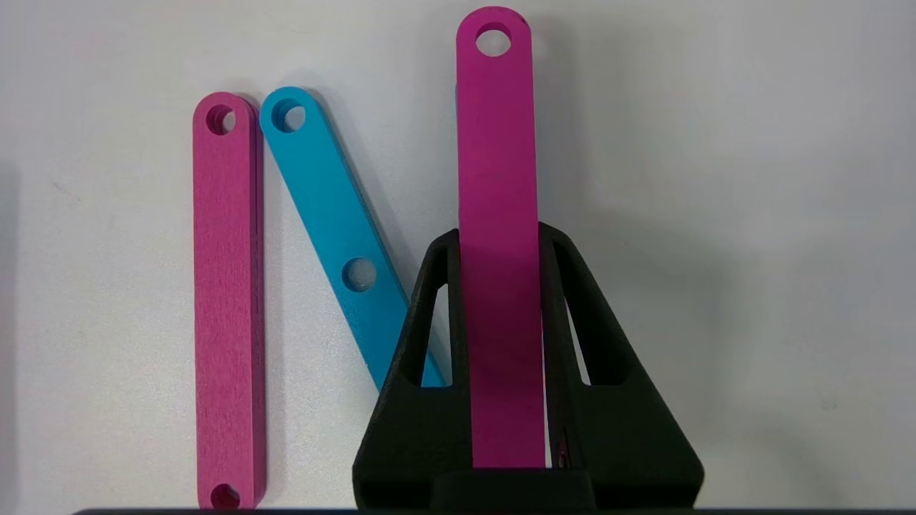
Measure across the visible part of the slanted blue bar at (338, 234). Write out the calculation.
Physical size ≈ 2.0 cm
Opposite edges: (313, 246), (376, 218)
Size in pixels = √((376 − 313)² + (246 − 218)²) = 69 px
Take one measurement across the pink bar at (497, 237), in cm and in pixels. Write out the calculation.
Physical size ≈ 2.0 cm
Opposite edges: (459, 240), (539, 235)
Size in pixels = √((539 − 459)² + (240 − 235)²) = 80 px
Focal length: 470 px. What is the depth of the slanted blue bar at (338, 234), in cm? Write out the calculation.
Distance from the camera = focal length × physical size ÷ size in pixels = 470 × 2.0 ÷ 69 = 13.6 cm
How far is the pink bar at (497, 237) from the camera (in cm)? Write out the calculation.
Distance from the camera = focal length × physical size ÷ size in pixels = 470 × 2.0 ÷ 80 = 11.8 cm
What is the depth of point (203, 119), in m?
0.137
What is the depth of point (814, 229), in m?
0.130
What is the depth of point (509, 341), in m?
0.118
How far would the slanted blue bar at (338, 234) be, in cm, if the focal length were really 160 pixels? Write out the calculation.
Distance from the camera = focal length × physical size ÷ size in pixels = 160 × 2.0 ÷ 69 = 4.6 cm
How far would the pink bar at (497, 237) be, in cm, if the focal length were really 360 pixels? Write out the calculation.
Distance from the camera = focal length × physical size ÷ size in pixels = 360 × 2.0 ÷ 80 = 9.0 cm
